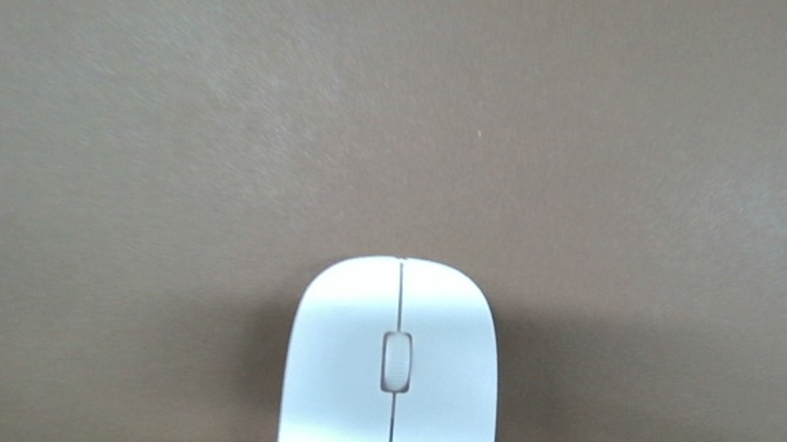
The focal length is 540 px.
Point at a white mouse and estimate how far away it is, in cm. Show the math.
Location: (386, 417)
Endpoints: (279, 423), (496, 433)
Apparent span = √((496 - 279)² + (433 - 423)²) = 217 px
True span ≈ 6.1 cm
Distance = focal length · true span / apparent span = 540 · 6.1 / 217 = 15.2 cm
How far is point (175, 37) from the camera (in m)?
0.146
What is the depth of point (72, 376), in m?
0.150
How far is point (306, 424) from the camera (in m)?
0.145
